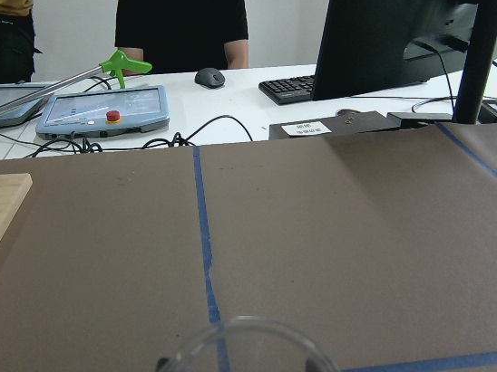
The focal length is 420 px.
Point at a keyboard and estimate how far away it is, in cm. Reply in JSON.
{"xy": [290, 90], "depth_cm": 110.0}
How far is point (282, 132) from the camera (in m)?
0.775
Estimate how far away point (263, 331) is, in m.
0.359
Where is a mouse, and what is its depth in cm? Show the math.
Location: (208, 77)
Edges: (195, 78), (224, 78)
Apparent span = 224 - 195 = 29 px
True span ≈ 8.6 cm
Distance from the camera = focal length * true span / apparent span = 420 * 8.6 / 29 = 124.6 cm
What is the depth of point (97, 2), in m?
2.330
